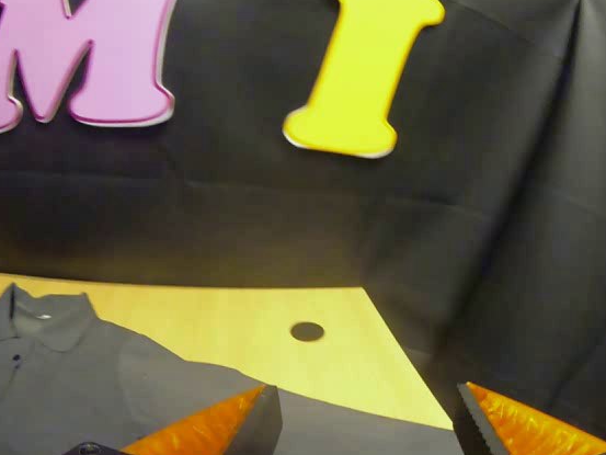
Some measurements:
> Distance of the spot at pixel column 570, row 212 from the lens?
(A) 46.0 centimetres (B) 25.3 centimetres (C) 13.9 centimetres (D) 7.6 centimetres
A
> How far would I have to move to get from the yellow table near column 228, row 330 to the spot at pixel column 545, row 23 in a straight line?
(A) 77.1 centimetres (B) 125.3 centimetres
A
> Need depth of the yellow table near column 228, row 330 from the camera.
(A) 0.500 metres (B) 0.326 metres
A
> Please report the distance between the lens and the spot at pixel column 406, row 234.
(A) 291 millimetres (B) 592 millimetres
B
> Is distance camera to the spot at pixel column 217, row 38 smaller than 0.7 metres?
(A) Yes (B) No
A
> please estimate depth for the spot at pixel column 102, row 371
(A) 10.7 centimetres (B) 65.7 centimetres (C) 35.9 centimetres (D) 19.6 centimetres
C
